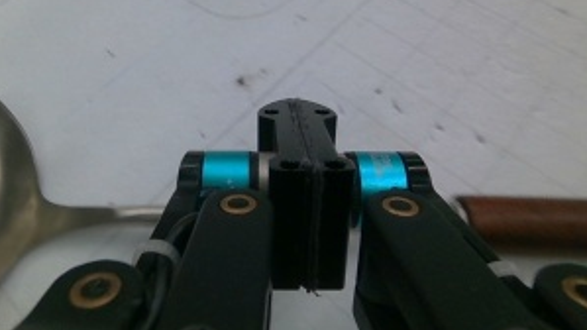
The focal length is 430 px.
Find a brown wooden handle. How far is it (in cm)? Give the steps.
Location: (525, 222)
Opposite edges: (561, 248), (563, 199)
Size in the image = √((563 − 561)² + (248 − 199)²) = 49 px
True size ≈ 1.5 cm
Depth = focal length × true size / size in the image = 430 × 1.5 / 49 = 13.2 cm
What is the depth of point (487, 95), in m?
0.157
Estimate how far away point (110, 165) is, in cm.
14.7
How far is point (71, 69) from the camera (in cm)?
17.0
